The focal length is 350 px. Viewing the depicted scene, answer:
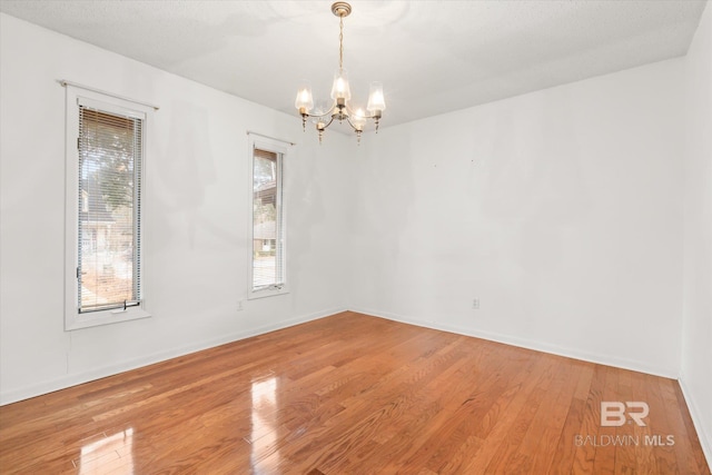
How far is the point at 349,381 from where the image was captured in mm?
2943

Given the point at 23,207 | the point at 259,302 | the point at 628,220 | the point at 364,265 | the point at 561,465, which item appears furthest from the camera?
the point at 364,265

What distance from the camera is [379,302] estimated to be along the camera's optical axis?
17.1 feet

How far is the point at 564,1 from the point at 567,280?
99.6 inches

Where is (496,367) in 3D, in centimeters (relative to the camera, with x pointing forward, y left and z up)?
(326, -133, -123)

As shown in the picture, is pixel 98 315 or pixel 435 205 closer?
pixel 98 315

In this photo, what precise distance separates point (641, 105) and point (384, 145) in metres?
2.97

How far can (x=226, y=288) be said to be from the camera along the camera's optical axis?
12.9 ft

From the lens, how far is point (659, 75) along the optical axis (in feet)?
10.3

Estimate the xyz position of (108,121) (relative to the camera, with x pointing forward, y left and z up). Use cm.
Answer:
(306, 219, 102)

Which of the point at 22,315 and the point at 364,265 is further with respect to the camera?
the point at 364,265

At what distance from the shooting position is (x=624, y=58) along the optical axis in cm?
307

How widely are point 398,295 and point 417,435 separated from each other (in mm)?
2893

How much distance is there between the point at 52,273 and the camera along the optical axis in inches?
108

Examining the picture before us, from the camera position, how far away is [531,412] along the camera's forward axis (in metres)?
2.46

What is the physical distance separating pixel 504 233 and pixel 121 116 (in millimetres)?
4092

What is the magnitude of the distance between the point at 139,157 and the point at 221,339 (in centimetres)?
207

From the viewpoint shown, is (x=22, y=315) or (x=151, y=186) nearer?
(x=22, y=315)

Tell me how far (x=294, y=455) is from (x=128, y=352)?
2124mm

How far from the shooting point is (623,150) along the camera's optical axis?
3285 millimetres

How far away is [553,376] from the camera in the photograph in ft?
10.1

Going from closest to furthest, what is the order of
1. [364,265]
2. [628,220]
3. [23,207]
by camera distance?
[23,207]
[628,220]
[364,265]

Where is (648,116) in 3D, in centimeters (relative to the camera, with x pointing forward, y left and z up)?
(318, -269, 112)
